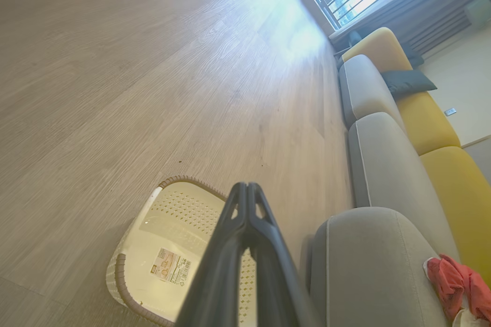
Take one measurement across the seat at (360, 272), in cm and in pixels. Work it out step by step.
Real size ~ 31.7 cm
Endpoints: (310, 272), (423, 272)
Apparent size = 423 - 310 = 113 px
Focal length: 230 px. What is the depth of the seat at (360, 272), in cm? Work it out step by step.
Depth = focal length * real size / apparent size = 230 * 31.7 / 113 = 64.5 cm
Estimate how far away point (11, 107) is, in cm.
40.8
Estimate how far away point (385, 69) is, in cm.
268.0
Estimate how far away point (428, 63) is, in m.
3.173
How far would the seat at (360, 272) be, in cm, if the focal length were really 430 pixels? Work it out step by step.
Depth = focal length * real size / apparent size = 430 * 31.7 / 113 = 120.6 cm
